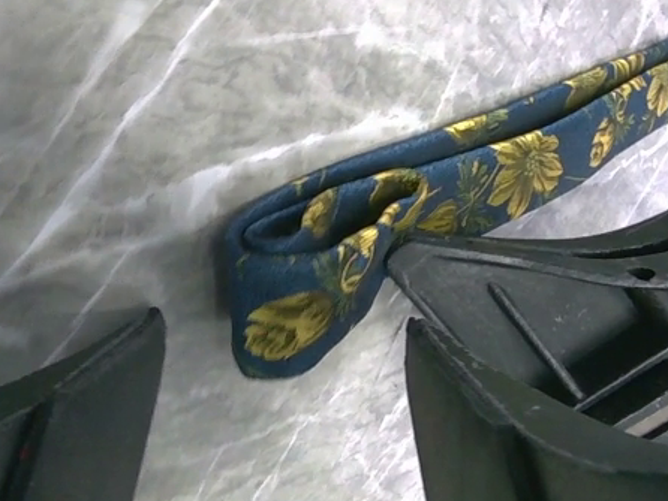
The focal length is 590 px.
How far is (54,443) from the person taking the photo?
86 mm

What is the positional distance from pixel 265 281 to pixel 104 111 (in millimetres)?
55

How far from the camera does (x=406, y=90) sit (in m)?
0.189

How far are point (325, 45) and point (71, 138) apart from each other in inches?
2.88

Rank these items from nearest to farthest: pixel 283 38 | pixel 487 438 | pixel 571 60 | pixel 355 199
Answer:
pixel 487 438
pixel 283 38
pixel 355 199
pixel 571 60

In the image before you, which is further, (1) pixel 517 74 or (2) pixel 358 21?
(1) pixel 517 74

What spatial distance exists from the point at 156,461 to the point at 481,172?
0.143 metres

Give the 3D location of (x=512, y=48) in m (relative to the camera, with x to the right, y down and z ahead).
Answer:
(0.067, -0.076, 0.223)

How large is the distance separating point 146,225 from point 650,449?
11.1cm

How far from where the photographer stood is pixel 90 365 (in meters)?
0.104

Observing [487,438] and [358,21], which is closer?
[487,438]

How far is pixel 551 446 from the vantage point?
0.071 m

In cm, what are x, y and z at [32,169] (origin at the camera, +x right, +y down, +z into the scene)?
(-6.1, -1.6, 11.6)

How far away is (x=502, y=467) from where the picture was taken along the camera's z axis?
77 millimetres

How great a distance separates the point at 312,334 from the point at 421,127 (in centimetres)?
8.6

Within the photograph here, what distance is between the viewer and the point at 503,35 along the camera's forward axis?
0.709 ft

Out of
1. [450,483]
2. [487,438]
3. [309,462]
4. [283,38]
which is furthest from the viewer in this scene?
[309,462]

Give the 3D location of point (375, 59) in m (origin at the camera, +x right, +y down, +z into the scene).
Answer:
(0.012, -0.056, 0.174)

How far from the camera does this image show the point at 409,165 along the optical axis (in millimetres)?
194

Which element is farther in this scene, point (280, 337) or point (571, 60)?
point (571, 60)

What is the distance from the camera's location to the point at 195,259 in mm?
153

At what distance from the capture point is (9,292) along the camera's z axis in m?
0.121

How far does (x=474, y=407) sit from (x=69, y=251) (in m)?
0.092
